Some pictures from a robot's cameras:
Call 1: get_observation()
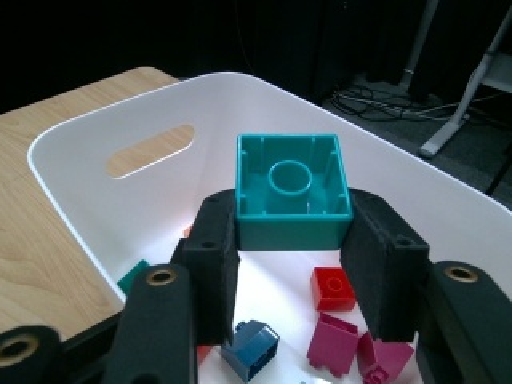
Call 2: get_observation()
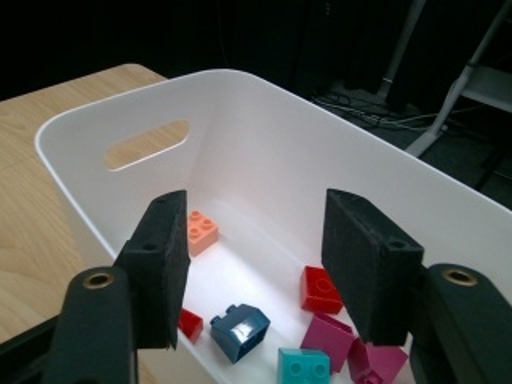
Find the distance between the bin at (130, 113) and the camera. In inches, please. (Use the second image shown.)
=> 10 in.
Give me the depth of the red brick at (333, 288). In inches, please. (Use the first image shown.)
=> 11 in.
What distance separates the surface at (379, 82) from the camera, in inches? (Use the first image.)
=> 81 in.
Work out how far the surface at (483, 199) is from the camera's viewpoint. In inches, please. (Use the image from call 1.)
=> 8 in.
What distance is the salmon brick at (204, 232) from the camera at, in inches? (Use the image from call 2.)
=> 12 in.
